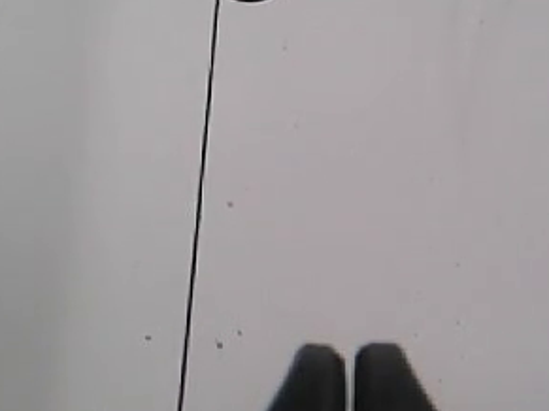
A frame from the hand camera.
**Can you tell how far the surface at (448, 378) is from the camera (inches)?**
The camera is 28.8 inches from the surface at (448, 378).

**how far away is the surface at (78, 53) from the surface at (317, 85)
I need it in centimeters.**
Around 32.9 centimeters, point to point.

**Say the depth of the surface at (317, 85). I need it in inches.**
The camera is 33.7 inches from the surface at (317, 85).

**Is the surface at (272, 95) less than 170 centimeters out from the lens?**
yes

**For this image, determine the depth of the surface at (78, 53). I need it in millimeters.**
1054 millimeters or so.

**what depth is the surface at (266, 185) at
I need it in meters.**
That's 0.875 meters.

